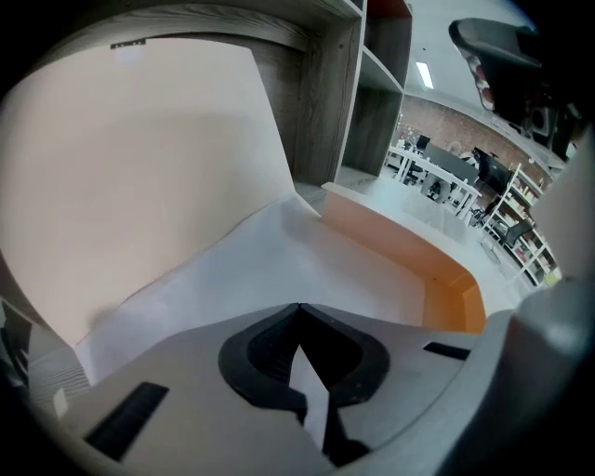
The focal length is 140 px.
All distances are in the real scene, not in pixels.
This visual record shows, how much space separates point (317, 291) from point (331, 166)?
237 millimetres

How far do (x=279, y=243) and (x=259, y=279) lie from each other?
47 millimetres

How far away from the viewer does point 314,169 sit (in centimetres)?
29.1

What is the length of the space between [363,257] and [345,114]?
0.775 feet

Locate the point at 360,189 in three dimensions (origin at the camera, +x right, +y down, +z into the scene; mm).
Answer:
(149, -115, 317)

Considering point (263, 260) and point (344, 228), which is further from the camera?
point (344, 228)

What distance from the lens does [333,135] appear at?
0.738ft

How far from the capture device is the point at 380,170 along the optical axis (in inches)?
15.89

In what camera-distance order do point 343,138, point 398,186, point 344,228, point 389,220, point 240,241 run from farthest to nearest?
point 398,186 → point 343,138 → point 344,228 → point 240,241 → point 389,220

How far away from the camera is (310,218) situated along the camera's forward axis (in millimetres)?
191

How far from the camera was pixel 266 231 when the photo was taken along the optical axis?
162 millimetres

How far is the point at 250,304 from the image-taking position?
125 mm

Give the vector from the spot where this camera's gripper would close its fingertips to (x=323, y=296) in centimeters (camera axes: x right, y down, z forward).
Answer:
(1.6, 0.4, 1.8)

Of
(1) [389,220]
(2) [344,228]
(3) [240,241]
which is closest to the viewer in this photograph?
(1) [389,220]

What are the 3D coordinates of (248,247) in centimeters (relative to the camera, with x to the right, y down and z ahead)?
(-5.4, 1.2, 14.6)

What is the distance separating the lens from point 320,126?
236 millimetres

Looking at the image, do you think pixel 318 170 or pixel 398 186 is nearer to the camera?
pixel 318 170

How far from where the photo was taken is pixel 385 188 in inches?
13.88

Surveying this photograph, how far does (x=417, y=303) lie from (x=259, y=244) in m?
0.19

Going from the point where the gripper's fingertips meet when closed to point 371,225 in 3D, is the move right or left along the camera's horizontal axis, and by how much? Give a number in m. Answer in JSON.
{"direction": "right", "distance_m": 0.071}

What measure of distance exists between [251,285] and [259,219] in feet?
0.26

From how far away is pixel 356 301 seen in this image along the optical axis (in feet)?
0.41

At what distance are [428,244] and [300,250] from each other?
129 mm

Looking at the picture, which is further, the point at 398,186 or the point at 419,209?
the point at 398,186

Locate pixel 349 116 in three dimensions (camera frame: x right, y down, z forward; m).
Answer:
(0.086, -0.205, 0.189)

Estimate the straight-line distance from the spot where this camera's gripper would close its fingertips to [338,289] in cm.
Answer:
3.9
